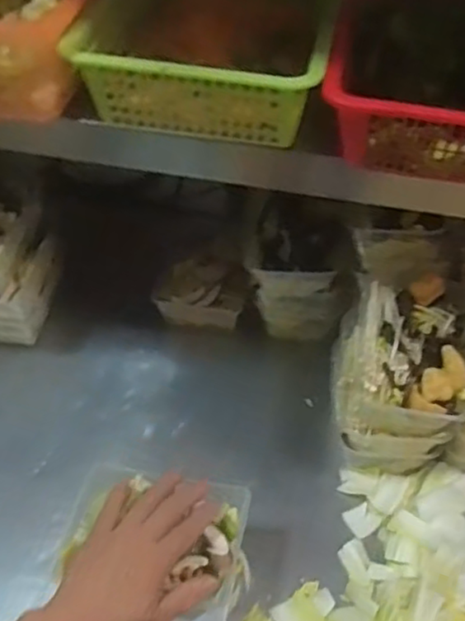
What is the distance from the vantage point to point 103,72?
0.54m

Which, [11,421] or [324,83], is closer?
[324,83]

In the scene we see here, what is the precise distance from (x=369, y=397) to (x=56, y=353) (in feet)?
1.43

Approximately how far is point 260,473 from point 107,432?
0.18m

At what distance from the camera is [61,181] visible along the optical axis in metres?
1.07

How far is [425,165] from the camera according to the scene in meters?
0.52

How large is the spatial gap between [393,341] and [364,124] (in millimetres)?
223

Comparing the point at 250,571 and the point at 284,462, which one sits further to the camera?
the point at 284,462

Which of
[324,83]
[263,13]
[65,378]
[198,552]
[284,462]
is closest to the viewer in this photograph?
[324,83]

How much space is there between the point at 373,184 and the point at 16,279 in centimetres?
49.9

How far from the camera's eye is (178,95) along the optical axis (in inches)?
21.45

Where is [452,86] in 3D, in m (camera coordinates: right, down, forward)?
(0.200, -0.202, 0.601)

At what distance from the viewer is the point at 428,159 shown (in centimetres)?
51.7

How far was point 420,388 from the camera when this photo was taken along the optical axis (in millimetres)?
597

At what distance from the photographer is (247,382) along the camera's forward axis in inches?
32.22

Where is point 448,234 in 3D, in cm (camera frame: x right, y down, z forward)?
(24.9, -8.7, 74.8)

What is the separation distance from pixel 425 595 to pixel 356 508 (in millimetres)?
127

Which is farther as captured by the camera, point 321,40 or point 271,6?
point 271,6

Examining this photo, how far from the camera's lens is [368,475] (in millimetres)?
701

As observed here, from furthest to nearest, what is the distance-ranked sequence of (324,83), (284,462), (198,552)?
1. (284,462)
2. (198,552)
3. (324,83)

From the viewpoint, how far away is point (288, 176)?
97.4cm

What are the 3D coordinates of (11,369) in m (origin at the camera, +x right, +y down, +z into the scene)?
(-0.266, 0.075, 0.837)

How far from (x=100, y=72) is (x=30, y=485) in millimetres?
425
